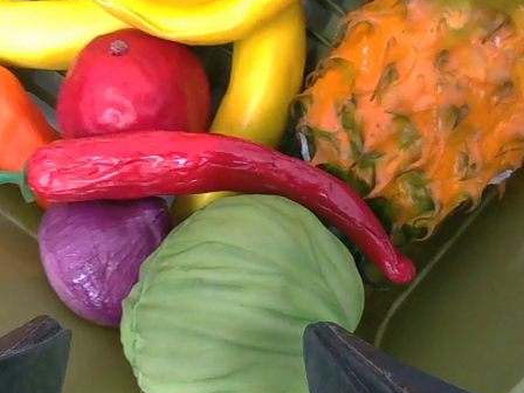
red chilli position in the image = 205,167
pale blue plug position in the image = Not in this picture
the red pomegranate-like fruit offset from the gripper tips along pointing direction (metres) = 0.115
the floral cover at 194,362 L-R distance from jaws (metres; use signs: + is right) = Floral cover not found
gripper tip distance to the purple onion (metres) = 0.073
